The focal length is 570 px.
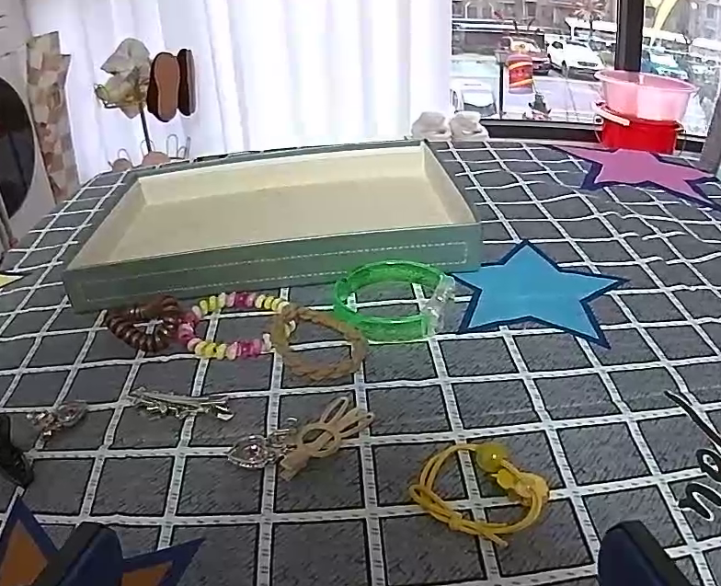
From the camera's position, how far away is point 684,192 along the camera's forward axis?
0.520m

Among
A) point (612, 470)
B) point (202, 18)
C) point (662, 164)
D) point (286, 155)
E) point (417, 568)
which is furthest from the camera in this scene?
point (202, 18)

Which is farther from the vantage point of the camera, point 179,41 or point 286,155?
point 179,41

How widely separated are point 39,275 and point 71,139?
1916 mm

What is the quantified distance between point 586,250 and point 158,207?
0.390m

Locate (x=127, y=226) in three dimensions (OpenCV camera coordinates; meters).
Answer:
(-0.212, -0.065, 0.487)

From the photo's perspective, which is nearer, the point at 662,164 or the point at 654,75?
the point at 662,164

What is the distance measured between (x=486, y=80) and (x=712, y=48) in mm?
1019

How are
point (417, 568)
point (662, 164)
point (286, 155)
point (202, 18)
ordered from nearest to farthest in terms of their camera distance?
point (417, 568) → point (286, 155) → point (662, 164) → point (202, 18)

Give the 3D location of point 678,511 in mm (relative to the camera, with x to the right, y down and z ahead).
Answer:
(137, 89, 201)

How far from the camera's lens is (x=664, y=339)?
30.5 centimetres

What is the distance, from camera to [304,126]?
6.673 ft

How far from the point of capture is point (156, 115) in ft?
5.953

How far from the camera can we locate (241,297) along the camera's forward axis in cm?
35.5

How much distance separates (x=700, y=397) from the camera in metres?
0.259

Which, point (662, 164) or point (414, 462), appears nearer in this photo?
point (414, 462)

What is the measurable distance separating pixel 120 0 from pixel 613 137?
1.892m

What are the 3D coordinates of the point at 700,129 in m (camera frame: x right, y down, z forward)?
(1.423, -0.738, 2.020)

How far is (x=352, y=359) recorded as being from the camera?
302mm

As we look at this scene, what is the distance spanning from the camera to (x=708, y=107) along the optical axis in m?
1.991

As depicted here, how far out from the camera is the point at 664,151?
1828 millimetres

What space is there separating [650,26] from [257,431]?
7.732 feet

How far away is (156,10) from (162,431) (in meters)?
2.030
